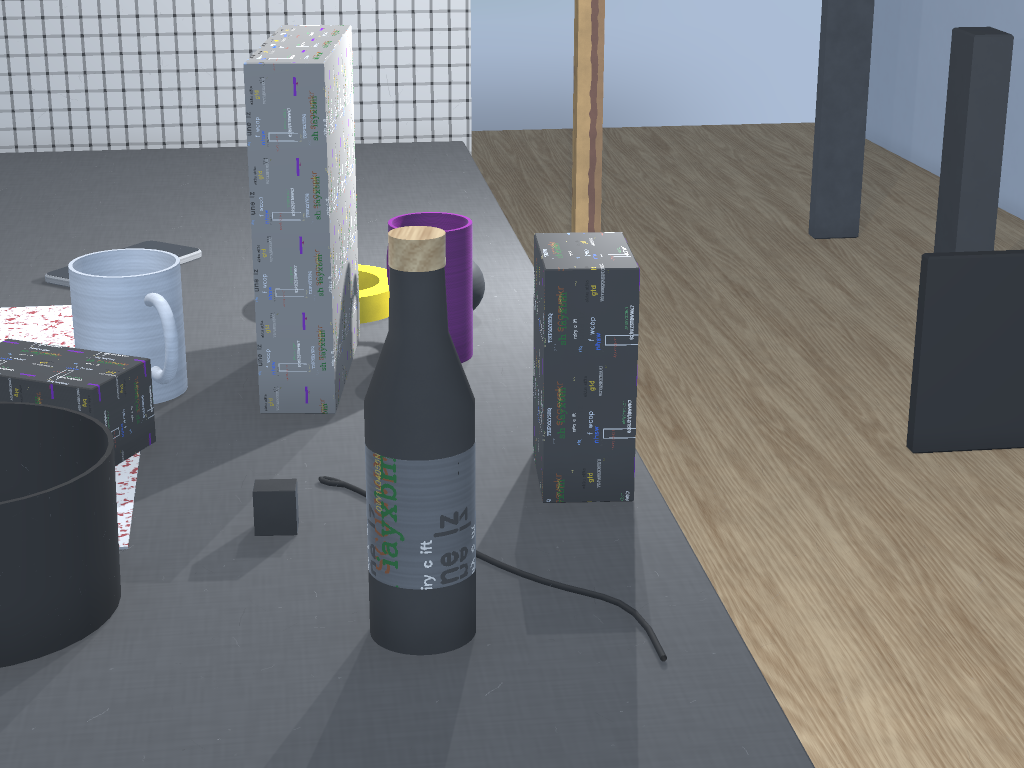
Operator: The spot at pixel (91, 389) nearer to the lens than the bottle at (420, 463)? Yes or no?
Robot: No.
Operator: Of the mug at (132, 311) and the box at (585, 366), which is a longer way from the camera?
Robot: The mug.
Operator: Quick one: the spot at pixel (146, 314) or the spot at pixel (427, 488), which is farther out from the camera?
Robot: The spot at pixel (146, 314).
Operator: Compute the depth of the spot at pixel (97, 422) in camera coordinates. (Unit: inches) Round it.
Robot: 41 inches.
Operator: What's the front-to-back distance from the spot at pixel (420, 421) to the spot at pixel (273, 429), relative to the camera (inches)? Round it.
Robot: 15 inches.
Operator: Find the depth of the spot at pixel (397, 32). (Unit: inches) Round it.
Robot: 88 inches.
